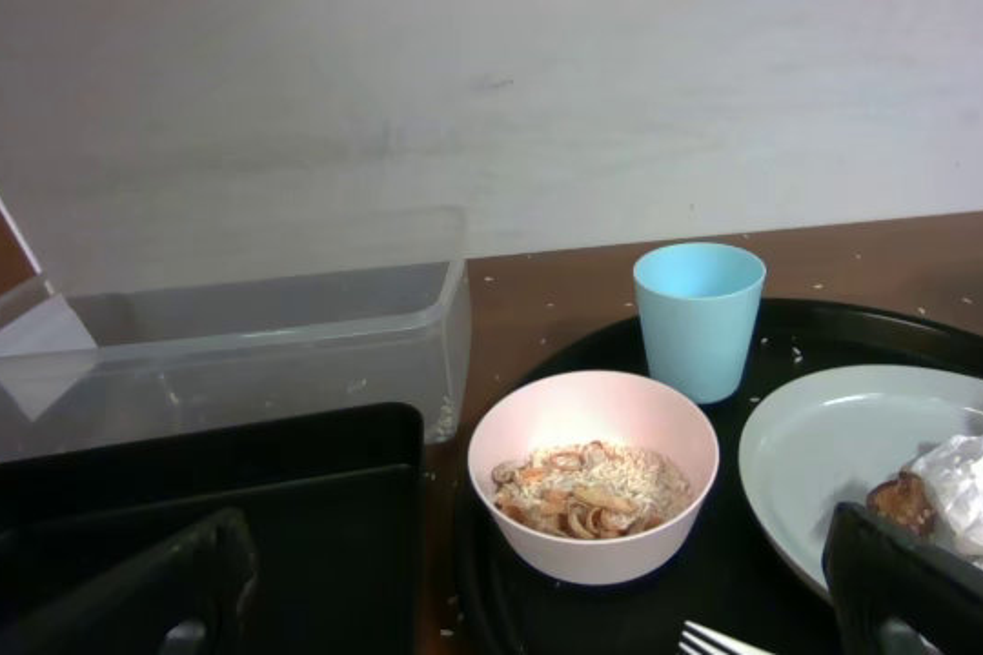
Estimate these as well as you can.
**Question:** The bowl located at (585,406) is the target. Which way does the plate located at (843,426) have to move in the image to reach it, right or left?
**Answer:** left

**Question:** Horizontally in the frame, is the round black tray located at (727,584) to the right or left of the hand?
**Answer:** right

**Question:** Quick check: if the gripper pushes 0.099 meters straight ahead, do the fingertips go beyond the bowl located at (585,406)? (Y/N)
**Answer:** N

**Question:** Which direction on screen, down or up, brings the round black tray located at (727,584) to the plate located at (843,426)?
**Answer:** up

